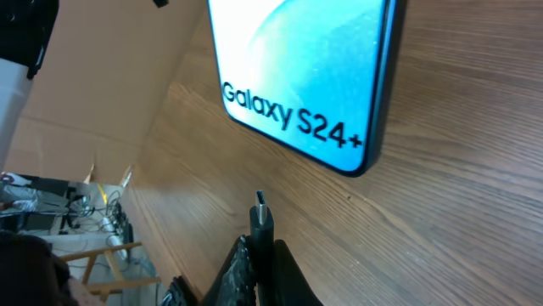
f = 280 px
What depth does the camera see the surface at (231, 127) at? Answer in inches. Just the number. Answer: 23.8
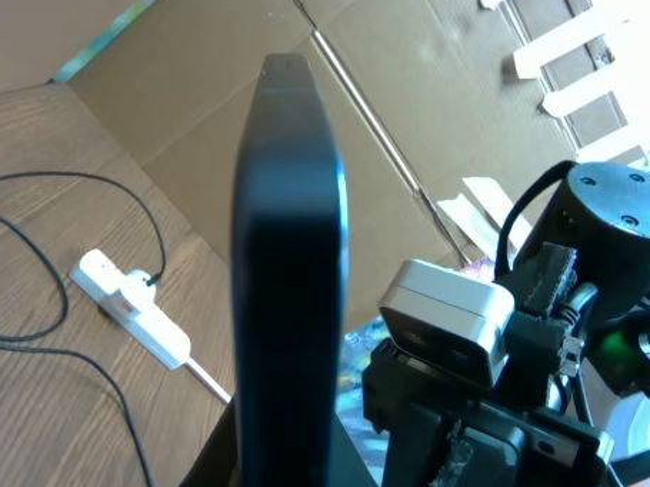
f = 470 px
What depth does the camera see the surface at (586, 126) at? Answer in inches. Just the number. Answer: 38.0
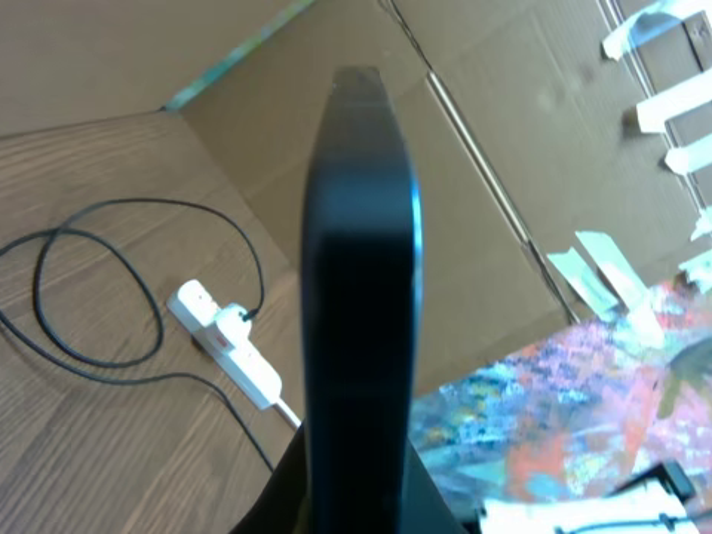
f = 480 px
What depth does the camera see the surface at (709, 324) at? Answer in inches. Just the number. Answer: 39.7
